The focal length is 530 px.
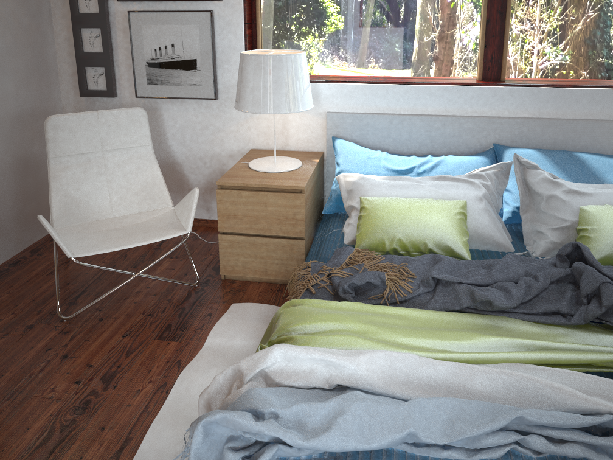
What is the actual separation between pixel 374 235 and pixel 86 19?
6.82 ft

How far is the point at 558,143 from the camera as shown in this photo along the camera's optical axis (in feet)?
8.98

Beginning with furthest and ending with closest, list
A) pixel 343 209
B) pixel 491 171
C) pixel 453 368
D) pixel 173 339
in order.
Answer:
pixel 343 209
pixel 491 171
pixel 173 339
pixel 453 368

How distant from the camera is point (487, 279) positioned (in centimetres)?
182

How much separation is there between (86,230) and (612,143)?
2.67 meters

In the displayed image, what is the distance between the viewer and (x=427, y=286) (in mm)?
1866

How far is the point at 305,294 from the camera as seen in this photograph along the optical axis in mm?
2005

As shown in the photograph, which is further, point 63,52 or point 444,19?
point 63,52

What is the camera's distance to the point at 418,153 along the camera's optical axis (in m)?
2.89

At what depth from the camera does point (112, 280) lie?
2.72 meters

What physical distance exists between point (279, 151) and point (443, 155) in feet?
2.98

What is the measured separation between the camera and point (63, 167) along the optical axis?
2.64 meters

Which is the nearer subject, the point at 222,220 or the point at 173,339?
the point at 173,339

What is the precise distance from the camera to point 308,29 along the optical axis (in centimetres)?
289

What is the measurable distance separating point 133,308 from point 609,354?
73.7 inches

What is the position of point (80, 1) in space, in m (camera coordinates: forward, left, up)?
(2.87, 1.30, 1.30)

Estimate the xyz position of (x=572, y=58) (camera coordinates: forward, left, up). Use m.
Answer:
(2.71, -1.42, 0.90)

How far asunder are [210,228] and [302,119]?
0.90 metres

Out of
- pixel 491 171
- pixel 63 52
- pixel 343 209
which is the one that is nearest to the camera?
pixel 491 171

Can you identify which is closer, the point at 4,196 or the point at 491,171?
the point at 491,171

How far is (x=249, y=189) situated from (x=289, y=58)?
650 mm

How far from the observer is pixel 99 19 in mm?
2884

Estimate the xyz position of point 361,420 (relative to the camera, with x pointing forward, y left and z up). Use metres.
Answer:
(1.33, -0.13, -0.43)
